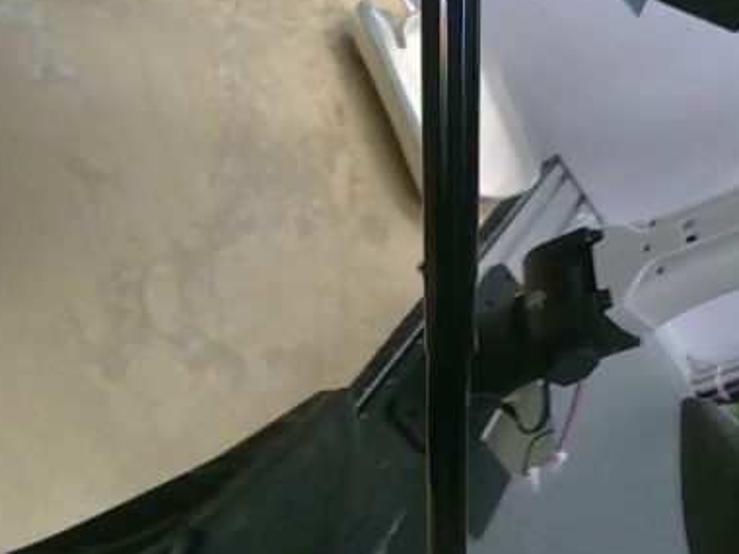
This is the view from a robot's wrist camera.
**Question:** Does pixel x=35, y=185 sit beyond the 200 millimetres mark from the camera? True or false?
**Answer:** true

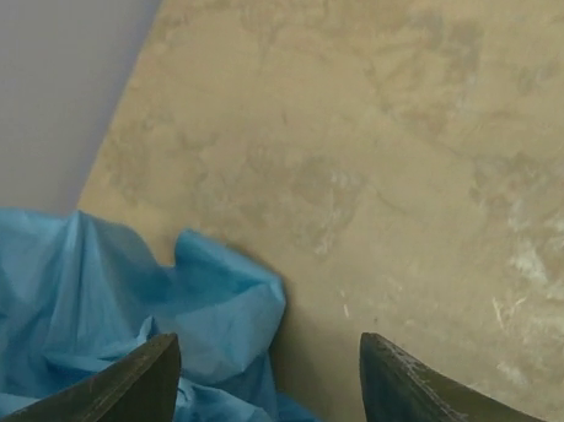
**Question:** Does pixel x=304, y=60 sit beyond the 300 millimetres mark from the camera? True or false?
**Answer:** true

